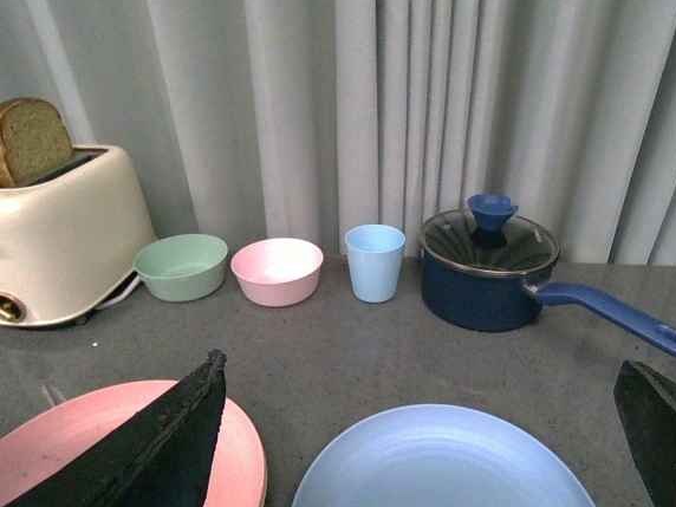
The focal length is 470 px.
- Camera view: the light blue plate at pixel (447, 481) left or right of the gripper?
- Right
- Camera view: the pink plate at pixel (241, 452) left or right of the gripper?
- Left
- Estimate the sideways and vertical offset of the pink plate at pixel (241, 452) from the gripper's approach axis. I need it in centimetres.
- 11.8 centimeters left, 24.5 centimeters down
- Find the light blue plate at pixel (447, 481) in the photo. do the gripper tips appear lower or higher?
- Higher
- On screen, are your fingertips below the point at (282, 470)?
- No
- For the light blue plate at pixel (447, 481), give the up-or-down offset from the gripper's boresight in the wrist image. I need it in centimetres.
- 27.2 centimeters down
